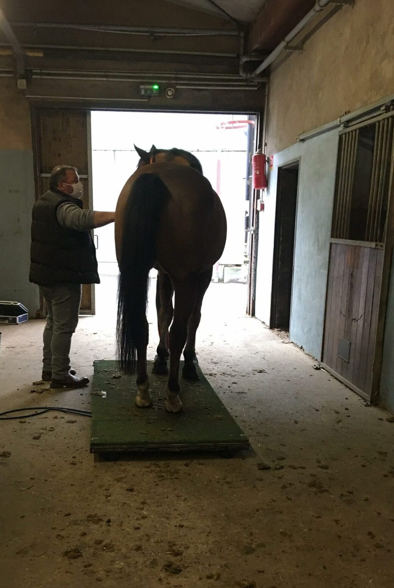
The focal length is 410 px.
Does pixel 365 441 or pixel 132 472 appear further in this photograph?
pixel 365 441

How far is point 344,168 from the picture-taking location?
3.13m

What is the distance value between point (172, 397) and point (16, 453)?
0.82m

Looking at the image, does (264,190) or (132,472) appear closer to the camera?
(132,472)

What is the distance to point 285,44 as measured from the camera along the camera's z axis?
3869mm

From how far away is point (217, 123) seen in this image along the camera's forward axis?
9602 millimetres

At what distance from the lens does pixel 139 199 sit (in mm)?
2008

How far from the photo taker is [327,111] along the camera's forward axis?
337cm

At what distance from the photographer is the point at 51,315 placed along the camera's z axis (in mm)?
2947

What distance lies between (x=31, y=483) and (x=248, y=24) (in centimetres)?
510

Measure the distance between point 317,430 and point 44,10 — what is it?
5.15 metres

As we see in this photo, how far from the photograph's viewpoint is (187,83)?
4.88 meters

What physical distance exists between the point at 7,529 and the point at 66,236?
1.73 metres

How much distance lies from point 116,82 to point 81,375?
3561 mm

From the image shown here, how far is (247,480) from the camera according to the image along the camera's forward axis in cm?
183

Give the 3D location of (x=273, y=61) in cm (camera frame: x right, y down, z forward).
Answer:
(87, -264, 466)

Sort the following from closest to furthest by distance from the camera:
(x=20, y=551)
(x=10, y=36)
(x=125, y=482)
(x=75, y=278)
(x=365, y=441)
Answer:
(x=20, y=551)
(x=125, y=482)
(x=365, y=441)
(x=75, y=278)
(x=10, y=36)

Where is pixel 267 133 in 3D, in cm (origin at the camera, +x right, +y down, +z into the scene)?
(87, -198, 504)

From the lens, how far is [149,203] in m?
2.01

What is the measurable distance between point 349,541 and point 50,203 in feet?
7.90

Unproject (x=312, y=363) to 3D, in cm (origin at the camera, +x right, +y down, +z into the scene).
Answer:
(101, 61, 358)

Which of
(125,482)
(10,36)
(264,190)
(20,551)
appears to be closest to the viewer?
(20,551)
